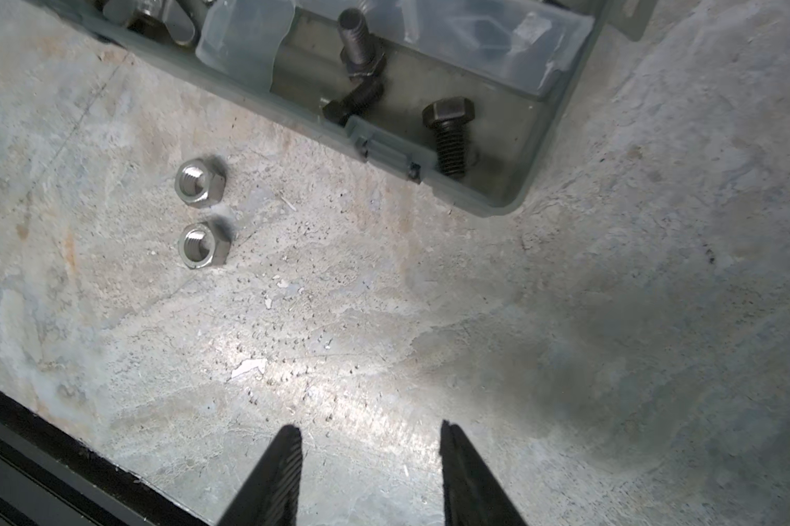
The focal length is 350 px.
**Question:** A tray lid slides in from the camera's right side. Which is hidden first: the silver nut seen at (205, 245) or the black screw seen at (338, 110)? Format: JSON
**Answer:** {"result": "the black screw"}

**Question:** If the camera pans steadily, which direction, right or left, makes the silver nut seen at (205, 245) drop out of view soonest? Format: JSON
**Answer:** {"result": "right"}

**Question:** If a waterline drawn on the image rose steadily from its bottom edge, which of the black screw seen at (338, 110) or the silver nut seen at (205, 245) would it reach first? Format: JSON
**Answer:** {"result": "the silver nut"}

